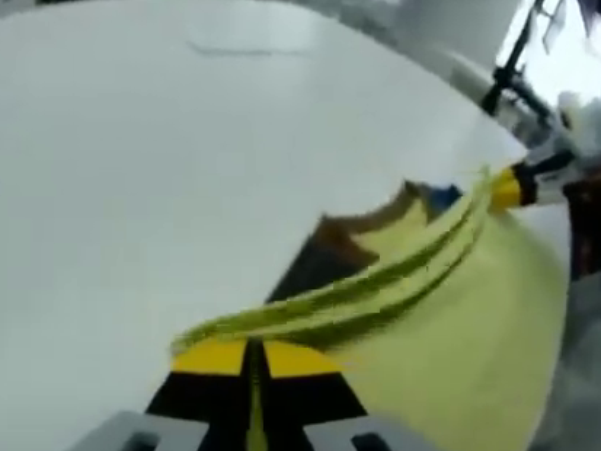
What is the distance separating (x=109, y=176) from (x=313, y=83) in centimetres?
31.4

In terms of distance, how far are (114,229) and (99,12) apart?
0.645 m

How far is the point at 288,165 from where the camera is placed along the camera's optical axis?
250mm

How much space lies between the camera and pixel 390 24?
10.095 feet

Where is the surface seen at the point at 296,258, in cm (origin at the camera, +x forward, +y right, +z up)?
(18.5, -0.2, -2.0)

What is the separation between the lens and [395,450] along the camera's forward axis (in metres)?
0.054

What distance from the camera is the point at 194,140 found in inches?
9.22

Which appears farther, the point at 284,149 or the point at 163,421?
the point at 284,149

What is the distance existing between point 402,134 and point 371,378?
1.046ft

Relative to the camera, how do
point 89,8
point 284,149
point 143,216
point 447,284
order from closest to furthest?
point 143,216 < point 447,284 < point 284,149 < point 89,8

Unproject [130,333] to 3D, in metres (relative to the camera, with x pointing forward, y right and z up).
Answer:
(0.124, -0.078, -0.053)

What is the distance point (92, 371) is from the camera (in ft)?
0.342

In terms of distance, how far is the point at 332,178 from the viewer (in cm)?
25.7

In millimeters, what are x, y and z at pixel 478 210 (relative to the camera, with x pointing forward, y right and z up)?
(293, 192, 14)

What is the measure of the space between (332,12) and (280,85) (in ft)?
7.959

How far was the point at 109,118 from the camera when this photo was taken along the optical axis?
221mm

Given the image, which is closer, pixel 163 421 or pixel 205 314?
pixel 163 421

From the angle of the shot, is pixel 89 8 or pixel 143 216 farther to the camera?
pixel 89 8

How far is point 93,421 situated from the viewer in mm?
90

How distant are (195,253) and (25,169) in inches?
5.87

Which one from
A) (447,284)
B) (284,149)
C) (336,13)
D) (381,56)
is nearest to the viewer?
(447,284)

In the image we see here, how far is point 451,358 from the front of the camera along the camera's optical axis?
167mm

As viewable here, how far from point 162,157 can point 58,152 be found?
0.086 m
